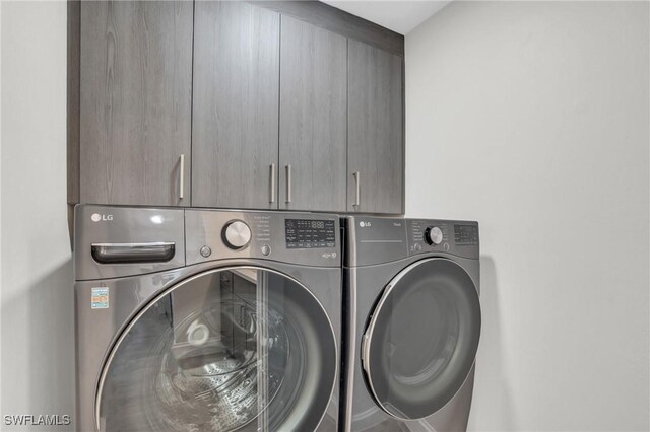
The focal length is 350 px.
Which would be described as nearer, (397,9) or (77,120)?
(77,120)

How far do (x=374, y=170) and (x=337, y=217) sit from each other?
2.31ft

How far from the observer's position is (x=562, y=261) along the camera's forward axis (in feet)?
3.85

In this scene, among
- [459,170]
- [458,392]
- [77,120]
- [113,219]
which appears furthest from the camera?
[459,170]

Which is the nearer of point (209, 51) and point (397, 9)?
point (209, 51)

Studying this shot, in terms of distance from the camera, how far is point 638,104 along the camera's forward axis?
39.8 inches

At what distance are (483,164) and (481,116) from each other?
21cm

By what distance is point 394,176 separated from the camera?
1.79m

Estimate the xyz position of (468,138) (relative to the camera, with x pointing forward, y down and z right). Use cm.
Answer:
(151, -33, 62)

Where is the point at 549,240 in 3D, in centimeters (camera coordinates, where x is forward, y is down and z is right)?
(121, 9, 77)

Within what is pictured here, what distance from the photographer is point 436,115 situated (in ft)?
5.46

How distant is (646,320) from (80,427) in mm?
1453

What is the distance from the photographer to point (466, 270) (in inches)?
51.9

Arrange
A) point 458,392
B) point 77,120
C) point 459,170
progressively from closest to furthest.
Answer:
point 77,120
point 458,392
point 459,170

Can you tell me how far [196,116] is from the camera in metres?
1.28

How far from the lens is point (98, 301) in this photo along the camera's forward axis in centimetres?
76

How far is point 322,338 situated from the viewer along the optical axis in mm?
1019

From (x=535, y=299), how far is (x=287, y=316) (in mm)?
894

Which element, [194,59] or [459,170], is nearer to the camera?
[194,59]

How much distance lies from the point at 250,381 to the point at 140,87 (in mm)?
1008

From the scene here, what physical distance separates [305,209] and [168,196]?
55 centimetres

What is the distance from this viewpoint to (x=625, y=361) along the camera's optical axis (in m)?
1.02

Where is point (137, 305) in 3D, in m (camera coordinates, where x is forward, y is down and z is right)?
(0.80, 0.20, -0.43)
